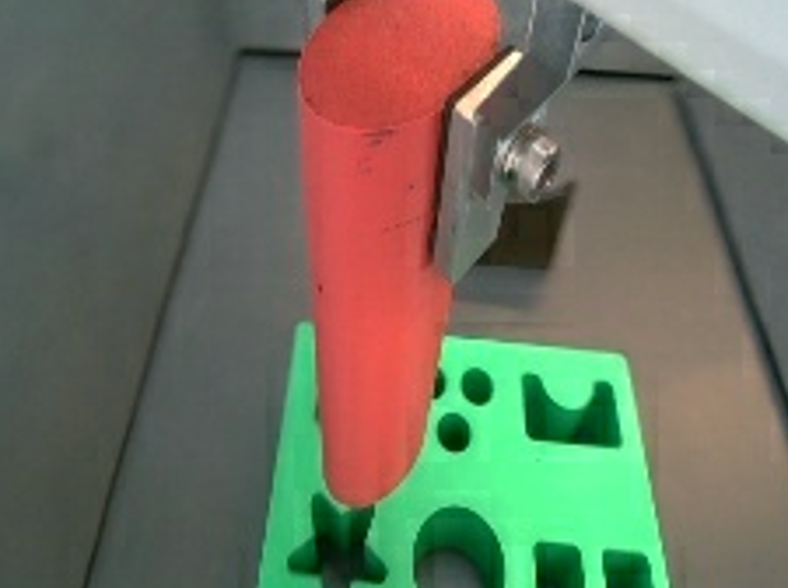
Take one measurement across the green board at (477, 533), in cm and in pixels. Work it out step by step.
Actual size ≈ 22.6 cm
Edge pixels: (267, 533), (656, 533)
Apparent size = 656 − 267 = 389 px
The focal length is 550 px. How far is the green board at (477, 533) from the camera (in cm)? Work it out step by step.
Depth = focal length × actual size / apparent size = 550 × 22.6 / 389 = 32.0 cm
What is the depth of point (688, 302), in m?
0.463
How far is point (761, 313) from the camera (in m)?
0.448
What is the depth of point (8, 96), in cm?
39.2
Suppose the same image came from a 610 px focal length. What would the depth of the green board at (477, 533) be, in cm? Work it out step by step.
Depth = focal length × actual size / apparent size = 610 × 22.6 / 389 = 35.4 cm
